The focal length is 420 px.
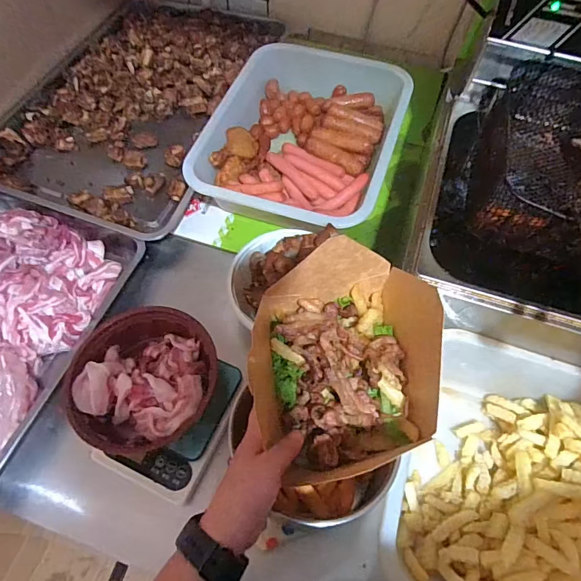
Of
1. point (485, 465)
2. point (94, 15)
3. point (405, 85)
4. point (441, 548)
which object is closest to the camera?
point (441, 548)

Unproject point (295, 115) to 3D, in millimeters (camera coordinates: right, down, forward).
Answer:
(9, -327, 779)

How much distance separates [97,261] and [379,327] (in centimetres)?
42.3

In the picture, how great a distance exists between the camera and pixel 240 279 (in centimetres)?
56.6

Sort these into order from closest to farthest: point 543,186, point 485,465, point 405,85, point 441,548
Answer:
point 441,548, point 485,465, point 543,186, point 405,85

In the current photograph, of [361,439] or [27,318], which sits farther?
[27,318]

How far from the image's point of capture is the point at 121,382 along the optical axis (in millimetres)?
503

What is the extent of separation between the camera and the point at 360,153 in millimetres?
687

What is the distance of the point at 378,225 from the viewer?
0.692m

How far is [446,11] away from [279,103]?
377 millimetres

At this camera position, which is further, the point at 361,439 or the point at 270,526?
the point at 270,526

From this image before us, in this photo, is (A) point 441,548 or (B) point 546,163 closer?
(A) point 441,548

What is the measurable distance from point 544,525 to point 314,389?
0.288 m

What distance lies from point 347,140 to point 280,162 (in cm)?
11.7

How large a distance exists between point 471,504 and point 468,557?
0.056 meters

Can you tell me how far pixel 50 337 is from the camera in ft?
1.776

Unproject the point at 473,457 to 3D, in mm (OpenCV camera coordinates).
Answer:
(229, 209, 522)

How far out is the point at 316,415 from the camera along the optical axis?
1.320ft

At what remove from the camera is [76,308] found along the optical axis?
55.4cm

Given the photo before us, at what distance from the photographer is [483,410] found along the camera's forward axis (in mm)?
552

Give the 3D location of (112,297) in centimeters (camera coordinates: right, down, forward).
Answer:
(-25.0, 1.0, 58.7)

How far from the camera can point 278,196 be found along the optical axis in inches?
24.89

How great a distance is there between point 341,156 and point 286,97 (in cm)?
22.5
